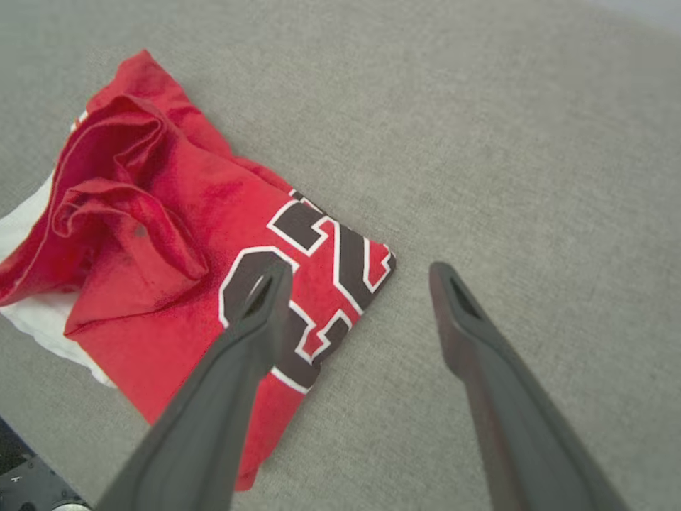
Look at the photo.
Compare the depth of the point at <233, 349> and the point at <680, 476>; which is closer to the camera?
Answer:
the point at <233, 349>
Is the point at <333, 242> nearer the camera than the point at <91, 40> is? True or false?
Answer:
true
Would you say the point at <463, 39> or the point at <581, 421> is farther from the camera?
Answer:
the point at <463, 39>
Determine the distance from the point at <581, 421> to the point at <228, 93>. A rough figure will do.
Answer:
about 30 centimeters
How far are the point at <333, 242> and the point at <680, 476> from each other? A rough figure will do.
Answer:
about 21 centimeters
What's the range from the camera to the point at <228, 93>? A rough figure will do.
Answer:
about 25 centimeters
